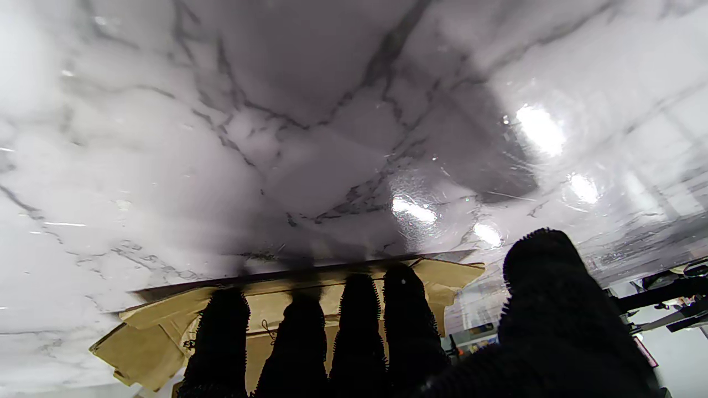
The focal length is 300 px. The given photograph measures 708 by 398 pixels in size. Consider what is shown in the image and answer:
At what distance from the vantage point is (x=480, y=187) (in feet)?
0.37

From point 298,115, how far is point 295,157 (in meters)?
0.01

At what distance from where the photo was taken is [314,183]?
0.09m

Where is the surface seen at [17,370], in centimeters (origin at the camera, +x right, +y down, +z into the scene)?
(-23.5, 12.0, 21.0)

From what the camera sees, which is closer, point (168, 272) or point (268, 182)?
point (268, 182)

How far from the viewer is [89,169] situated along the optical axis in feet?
0.22

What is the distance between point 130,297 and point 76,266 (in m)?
0.04

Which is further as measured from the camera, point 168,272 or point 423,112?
point 168,272

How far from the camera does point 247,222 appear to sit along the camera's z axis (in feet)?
0.33

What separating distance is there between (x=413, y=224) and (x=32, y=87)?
0.383 ft

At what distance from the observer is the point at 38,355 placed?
0.19 meters

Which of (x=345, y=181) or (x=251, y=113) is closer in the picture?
(x=251, y=113)

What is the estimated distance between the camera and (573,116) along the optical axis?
87mm

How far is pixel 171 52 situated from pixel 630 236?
13.00 inches

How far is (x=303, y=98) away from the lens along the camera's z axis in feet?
0.20

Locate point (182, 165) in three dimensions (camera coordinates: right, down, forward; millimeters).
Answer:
(-39, -9, 72)

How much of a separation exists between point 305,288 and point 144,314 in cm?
6.7

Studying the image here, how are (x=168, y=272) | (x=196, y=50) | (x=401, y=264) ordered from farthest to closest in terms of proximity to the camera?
(x=401, y=264)
(x=168, y=272)
(x=196, y=50)

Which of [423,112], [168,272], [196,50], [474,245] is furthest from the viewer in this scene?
[474,245]

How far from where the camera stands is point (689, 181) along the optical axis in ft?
0.53

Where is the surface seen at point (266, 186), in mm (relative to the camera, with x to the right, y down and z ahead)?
(-23, -5, 86)

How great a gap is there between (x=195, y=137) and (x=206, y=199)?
2.4 cm

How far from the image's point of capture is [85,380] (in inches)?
11.70
